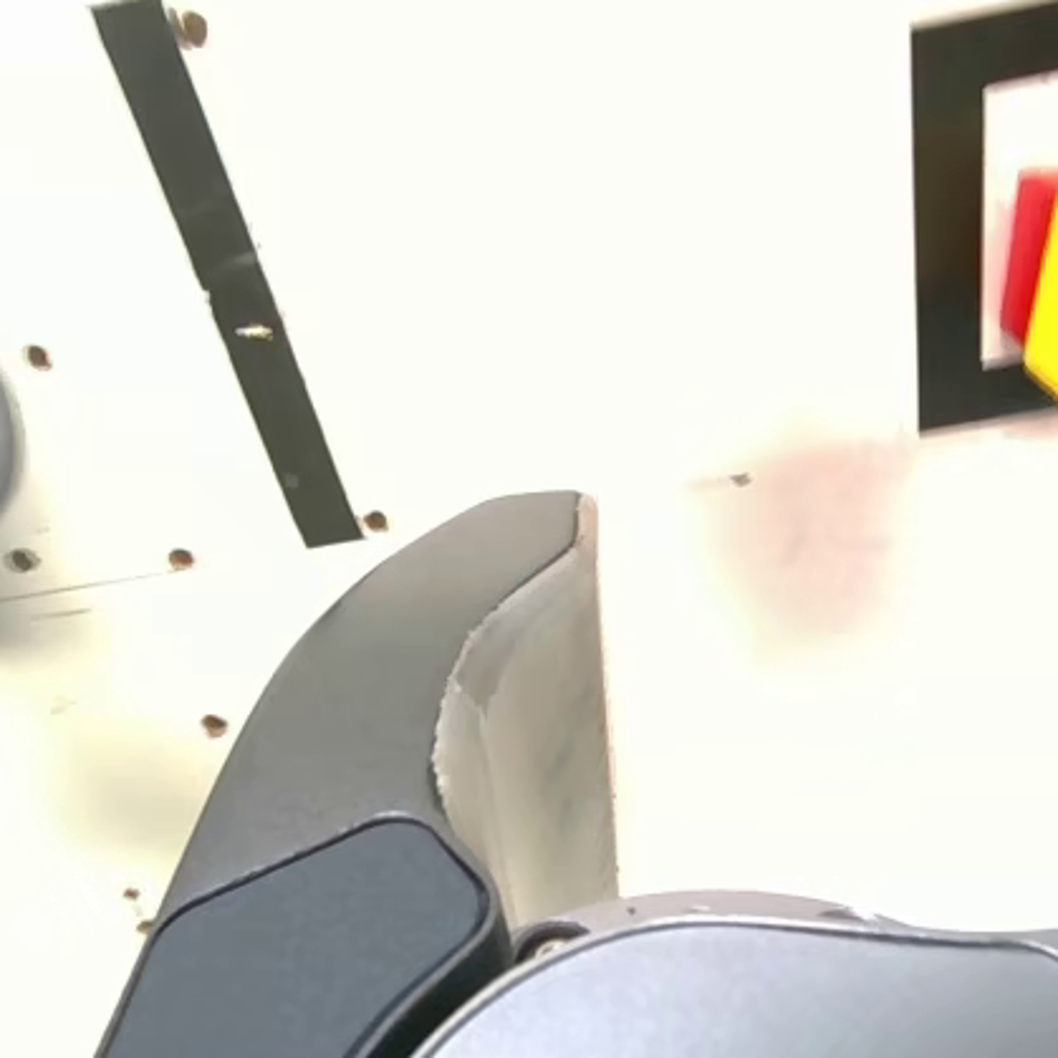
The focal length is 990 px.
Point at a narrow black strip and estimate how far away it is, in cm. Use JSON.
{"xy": [127, 31], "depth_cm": 23.5}
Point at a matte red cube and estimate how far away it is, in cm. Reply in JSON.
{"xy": [1041, 183], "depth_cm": 24.2}
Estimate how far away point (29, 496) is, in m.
0.30
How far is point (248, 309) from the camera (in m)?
0.27
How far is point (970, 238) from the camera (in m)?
0.26
